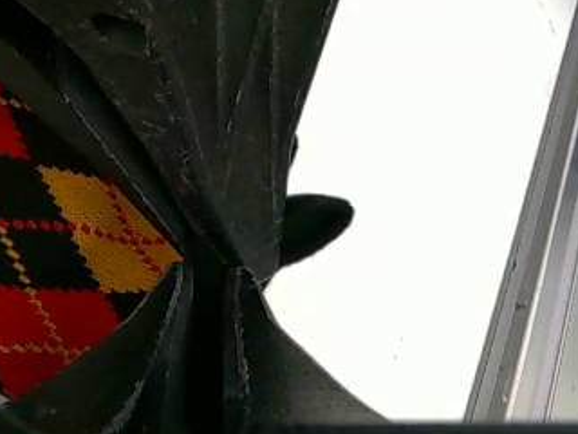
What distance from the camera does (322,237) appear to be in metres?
0.168

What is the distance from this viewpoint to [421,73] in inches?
11.82

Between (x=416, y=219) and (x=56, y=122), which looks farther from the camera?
(x=416, y=219)

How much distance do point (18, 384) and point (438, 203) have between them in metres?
0.173

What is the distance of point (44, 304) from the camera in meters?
0.169

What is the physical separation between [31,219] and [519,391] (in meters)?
0.185

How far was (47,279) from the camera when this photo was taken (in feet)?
0.561

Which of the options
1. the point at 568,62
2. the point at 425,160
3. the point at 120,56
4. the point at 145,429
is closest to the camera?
the point at 145,429

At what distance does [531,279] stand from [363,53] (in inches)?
4.47

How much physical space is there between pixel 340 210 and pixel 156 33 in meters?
0.085

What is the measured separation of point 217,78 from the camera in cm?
11.7

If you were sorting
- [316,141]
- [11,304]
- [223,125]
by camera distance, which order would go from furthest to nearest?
[316,141] → [11,304] → [223,125]

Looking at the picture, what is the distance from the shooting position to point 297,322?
221mm

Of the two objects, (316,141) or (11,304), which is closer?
(11,304)

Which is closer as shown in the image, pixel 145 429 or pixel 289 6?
pixel 145 429

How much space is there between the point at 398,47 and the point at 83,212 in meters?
0.168

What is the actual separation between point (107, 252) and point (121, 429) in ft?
0.396

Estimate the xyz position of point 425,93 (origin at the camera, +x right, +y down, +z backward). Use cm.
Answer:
(5.6, -5.2, -29.7)

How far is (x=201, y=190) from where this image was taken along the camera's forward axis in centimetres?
12.2

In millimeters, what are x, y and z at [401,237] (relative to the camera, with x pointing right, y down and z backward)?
(40, 7, -260)

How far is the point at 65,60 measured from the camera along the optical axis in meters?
0.111

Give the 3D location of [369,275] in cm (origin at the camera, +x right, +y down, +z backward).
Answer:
(2.7, 2.0, -24.5)

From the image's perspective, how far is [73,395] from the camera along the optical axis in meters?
0.079
